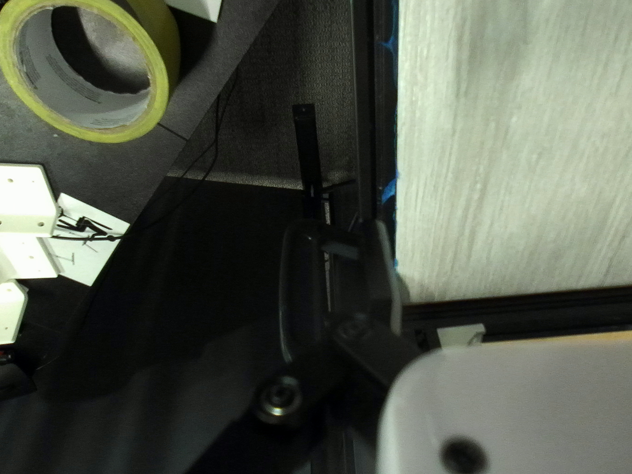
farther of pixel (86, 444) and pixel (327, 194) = pixel (327, 194)
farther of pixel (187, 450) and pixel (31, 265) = pixel (187, 450)
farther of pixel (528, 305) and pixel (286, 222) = pixel (286, 222)
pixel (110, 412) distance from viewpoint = 72.1 centimetres
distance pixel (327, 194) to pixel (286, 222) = 15.8 centimetres
